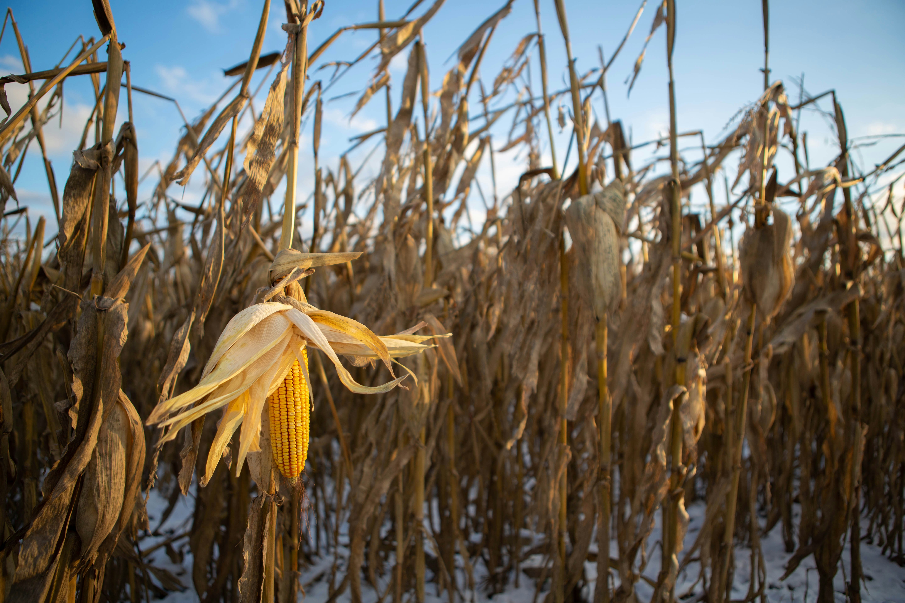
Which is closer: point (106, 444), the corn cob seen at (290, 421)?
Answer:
The corn cob seen at (290, 421)
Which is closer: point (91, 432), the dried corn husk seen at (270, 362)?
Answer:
The dried corn husk seen at (270, 362)
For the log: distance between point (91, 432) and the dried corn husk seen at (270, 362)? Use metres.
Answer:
0.307 metres
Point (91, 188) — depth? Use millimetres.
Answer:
770 millimetres
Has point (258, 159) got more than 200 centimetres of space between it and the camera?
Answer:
No
